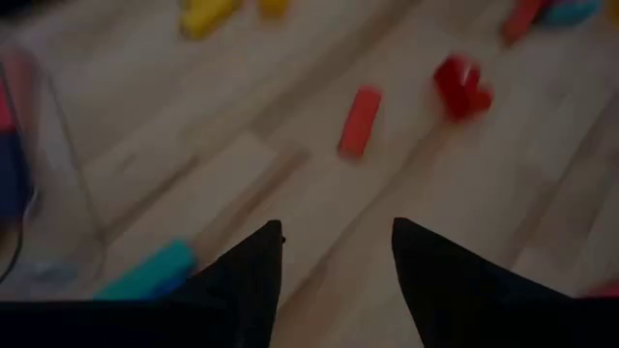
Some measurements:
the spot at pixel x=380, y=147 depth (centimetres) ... 31.5
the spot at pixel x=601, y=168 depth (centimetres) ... 34.3
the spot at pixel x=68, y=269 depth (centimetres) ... 24.4
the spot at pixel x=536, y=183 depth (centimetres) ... 32.6
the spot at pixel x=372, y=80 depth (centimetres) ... 34.0
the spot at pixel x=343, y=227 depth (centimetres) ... 28.4
